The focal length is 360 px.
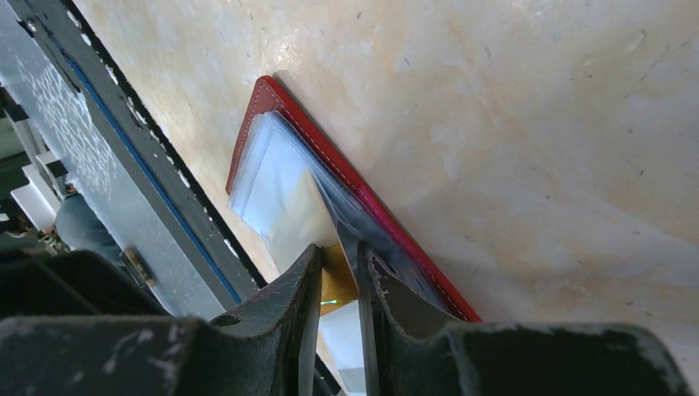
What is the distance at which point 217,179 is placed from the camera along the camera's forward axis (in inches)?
9.08

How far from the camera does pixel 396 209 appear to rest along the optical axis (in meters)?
0.13

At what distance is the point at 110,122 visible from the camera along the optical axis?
0.31 metres

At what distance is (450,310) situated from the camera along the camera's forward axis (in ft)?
0.43

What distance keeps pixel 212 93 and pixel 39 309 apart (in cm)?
11.6

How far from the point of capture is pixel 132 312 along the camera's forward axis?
0.16m

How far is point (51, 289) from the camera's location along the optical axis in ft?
0.45

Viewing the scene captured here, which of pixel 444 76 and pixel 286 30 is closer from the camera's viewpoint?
pixel 444 76

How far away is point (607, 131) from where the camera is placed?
75mm

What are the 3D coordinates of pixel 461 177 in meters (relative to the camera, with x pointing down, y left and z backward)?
(-0.007, -0.033, -0.106)

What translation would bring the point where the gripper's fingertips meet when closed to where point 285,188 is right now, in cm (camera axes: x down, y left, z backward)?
(-2.6, 2.4, -0.9)

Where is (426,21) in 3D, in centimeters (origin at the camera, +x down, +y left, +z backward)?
(-4.5, -1.9, -8.9)

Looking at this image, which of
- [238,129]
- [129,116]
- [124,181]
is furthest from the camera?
[124,181]

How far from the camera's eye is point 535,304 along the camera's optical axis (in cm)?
11.0

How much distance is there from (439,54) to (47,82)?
0.49 m

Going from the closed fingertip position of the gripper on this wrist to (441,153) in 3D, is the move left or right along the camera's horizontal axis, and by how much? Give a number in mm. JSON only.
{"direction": "right", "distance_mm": 31}

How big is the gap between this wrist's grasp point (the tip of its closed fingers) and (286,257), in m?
0.05

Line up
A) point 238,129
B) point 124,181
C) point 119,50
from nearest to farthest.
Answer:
point 238,129 → point 119,50 → point 124,181

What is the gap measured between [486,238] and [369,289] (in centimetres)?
4.2

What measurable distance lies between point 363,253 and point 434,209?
0.03 metres

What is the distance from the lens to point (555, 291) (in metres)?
0.10

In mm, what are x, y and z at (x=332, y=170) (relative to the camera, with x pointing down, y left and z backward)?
(-11, 7, -135)

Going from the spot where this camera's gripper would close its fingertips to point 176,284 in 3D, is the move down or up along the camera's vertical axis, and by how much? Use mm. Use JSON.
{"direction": "down", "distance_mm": 92}

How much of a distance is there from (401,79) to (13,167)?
6.43 m

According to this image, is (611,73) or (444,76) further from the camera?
(444,76)

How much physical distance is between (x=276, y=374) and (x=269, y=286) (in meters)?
0.05
